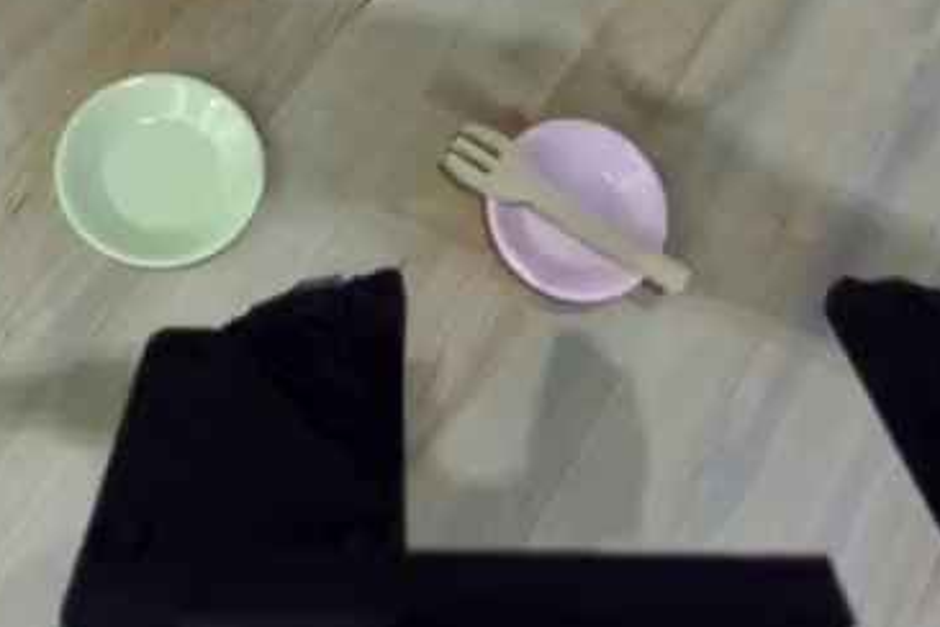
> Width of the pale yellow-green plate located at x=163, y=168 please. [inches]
3.1 inches
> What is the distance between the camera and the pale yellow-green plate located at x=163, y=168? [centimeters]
37.2 centimeters
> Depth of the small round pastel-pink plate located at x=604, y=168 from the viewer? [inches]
15.9 inches
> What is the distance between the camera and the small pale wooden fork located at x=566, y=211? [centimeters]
38.5 centimeters
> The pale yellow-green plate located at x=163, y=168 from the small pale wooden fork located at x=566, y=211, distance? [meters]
0.164 meters
